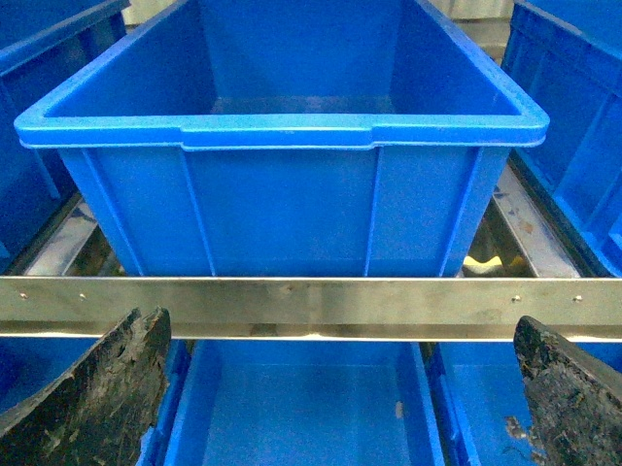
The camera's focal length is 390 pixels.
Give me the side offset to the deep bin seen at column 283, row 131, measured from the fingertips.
2.6 cm to the left, more or less.
